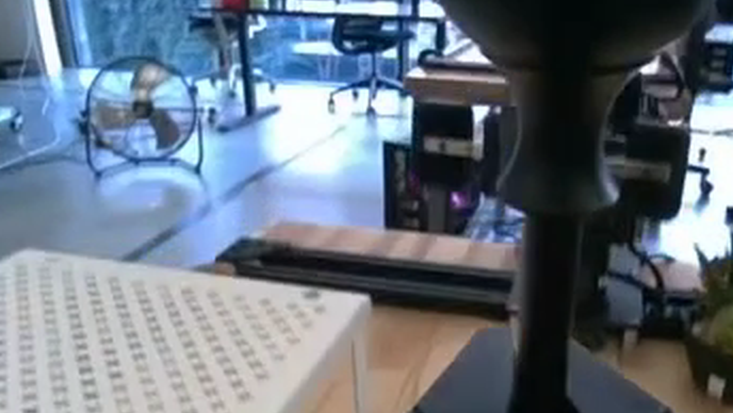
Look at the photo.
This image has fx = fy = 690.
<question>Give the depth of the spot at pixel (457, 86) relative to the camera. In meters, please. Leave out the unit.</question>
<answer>1.889</answer>
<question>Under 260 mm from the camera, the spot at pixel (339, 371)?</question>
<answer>no</answer>
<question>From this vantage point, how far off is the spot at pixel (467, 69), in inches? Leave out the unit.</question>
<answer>80.2</answer>
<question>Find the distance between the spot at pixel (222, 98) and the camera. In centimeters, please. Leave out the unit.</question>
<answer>482.7</answer>
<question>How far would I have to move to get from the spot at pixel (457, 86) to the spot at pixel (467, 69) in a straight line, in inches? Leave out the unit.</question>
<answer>6.9</answer>
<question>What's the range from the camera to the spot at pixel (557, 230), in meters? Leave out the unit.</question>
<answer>0.074</answer>
